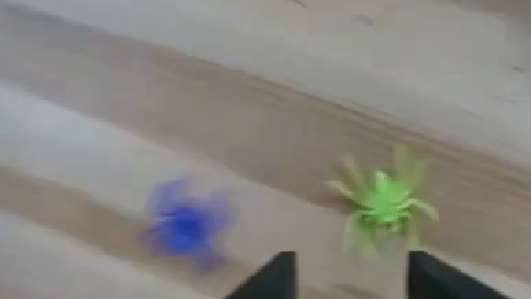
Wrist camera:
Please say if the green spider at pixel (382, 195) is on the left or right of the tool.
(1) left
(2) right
(2) right
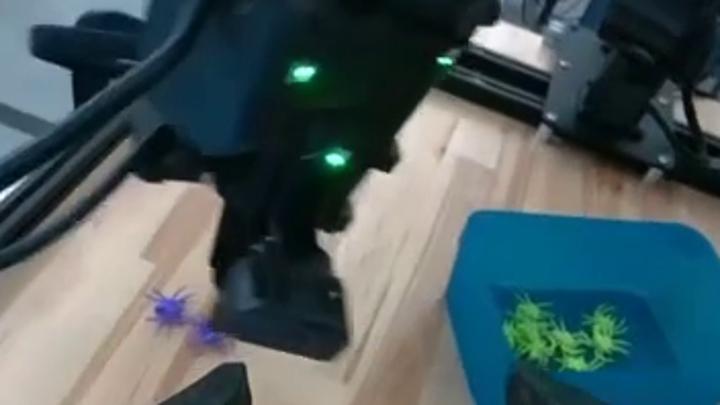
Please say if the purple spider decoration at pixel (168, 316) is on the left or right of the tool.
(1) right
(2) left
(2) left
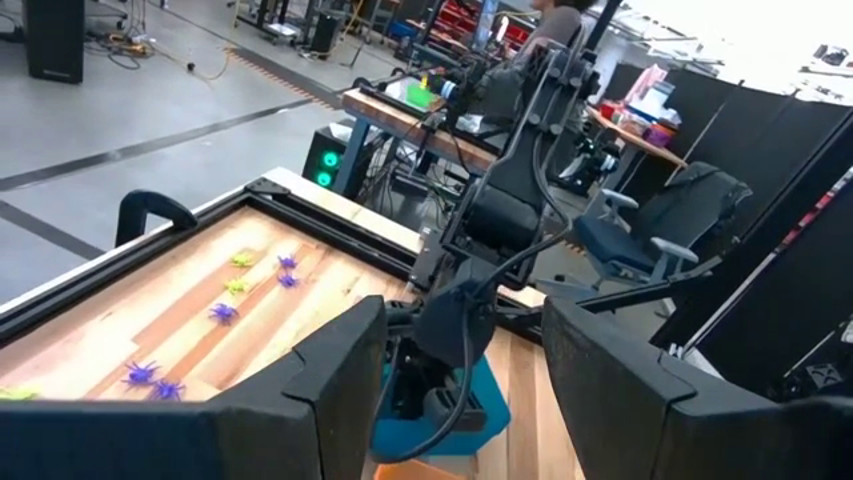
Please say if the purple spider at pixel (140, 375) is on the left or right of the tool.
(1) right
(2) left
(2) left
